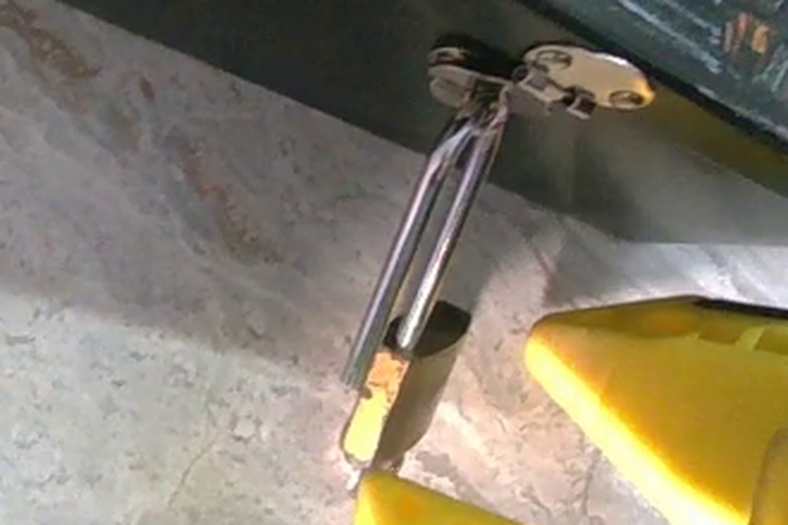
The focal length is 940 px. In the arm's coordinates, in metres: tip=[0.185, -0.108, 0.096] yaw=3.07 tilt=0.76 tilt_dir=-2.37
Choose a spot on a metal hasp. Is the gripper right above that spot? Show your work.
Metal hasp: pixel (481, 82)
Going straight down, the gripper lands at: (28, 374)
Gap right in the picture ≈ 0.052 m
Gap up in the picture ≈ 0.049 m
Picture right, in the arm's axes = (cos(yaw), sin(yaw)) = (cos(3.07), sin(3.07)) = (-0.997, 0.072)
Picture up, in the arm's axes = (-sin(yaw), cos(yaw)) = (-0.072, -0.997)
Move = gap right · picture right + gap up · picture up = 0.052 · (-0.997, 0.072) + 0.049 · (-0.072, -0.997) = (-0.055, -0.045) m
New position = tip + move = (0.185, -0.108) + (-0.055, -0.045) = (0.130, -0.153) m
Length of the move = √((-0.055)² + (-0.045)²) = 0.071 m
Lined up (within 0.02 m)? 0.071 ≥ 0.02, so no
